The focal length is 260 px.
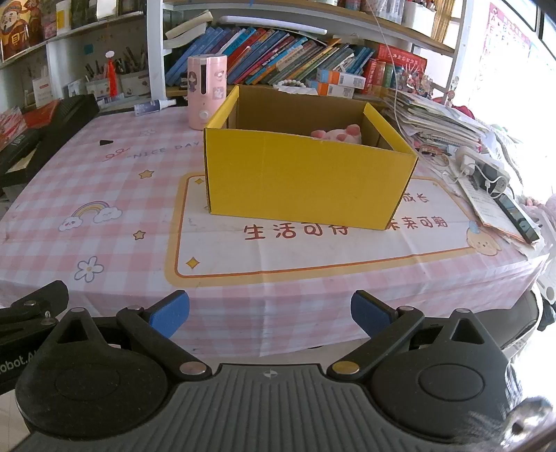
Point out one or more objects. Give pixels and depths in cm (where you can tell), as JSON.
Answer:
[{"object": "pink plush toy", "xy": [338, 134], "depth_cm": 38.8}, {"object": "yellow cardboard box", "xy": [306, 180], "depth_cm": 29.0}, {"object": "pink checked tablecloth", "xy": [104, 180], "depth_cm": 37.6}, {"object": "pink cylindrical humidifier", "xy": [205, 91], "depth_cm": 46.2}, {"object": "phone", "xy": [515, 217]}, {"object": "small spray bottle", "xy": [154, 106], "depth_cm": 60.5}]

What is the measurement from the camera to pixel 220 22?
56.9cm

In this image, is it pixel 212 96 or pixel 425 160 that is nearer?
pixel 212 96

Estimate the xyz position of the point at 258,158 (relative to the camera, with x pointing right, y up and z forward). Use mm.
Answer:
(-11, 78, 273)

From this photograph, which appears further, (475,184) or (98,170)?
(475,184)

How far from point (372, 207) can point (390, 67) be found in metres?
0.744

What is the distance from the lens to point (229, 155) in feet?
0.892

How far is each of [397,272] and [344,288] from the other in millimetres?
80

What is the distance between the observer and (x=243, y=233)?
0.315 meters

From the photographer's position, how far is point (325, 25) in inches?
26.18

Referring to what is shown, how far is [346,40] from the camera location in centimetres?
67.2

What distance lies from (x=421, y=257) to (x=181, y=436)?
1.167 feet

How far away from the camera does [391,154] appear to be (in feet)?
0.842

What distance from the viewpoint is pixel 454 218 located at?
384 millimetres

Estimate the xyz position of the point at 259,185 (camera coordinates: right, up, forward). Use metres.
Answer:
(-0.011, 0.053, 0.298)

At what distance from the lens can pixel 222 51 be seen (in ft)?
2.062

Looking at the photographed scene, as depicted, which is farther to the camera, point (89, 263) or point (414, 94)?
point (414, 94)

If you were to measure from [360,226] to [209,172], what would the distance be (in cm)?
20.8
